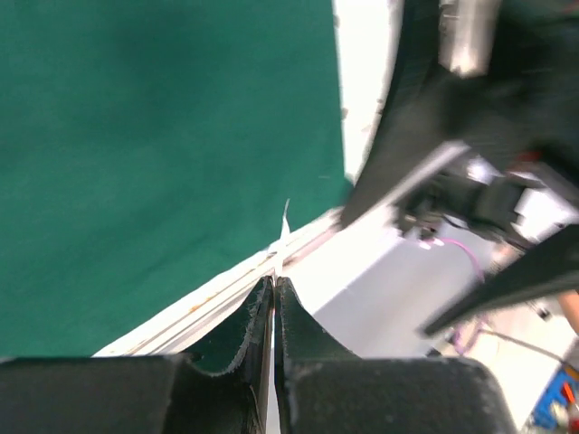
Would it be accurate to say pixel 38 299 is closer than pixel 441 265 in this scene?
Yes

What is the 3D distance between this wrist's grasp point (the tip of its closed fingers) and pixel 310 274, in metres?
0.29

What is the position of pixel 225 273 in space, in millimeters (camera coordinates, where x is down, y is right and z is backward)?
(53, -69, -348)

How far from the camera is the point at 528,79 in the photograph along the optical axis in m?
0.12

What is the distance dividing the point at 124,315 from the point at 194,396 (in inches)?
11.44

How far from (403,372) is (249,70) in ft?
0.95

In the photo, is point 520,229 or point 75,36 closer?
point 75,36

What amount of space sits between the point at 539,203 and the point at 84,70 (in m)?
0.48

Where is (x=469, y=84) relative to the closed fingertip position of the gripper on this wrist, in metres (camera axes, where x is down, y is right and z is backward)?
(-0.082, 0.082, 0.000)

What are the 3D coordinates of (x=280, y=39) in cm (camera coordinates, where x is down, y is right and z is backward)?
(-15.1, -1.3, -29.3)

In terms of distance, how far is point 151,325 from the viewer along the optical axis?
313 millimetres

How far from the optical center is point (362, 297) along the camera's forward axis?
21.25 inches

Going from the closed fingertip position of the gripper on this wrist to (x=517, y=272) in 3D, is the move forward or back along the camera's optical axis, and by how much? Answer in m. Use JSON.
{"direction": "back", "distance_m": 0.025}

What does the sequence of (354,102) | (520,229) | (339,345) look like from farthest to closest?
(520,229)
(354,102)
(339,345)

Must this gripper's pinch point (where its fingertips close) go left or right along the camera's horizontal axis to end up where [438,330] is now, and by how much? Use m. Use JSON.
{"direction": "right", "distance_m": 0.069}

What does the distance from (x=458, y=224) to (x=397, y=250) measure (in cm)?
18.1

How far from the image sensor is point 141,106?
0.24 m

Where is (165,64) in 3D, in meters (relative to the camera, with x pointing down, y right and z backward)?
(-0.107, -0.090, -0.242)

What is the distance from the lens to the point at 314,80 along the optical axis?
33.2cm

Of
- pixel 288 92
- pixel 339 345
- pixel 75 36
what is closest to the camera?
pixel 339 345

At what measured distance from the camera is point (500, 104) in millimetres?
139

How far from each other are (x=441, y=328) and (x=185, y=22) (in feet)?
0.81

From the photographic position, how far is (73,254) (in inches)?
9.72

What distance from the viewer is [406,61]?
5.31 inches

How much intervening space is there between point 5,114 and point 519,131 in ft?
0.85

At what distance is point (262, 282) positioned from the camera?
0.421ft
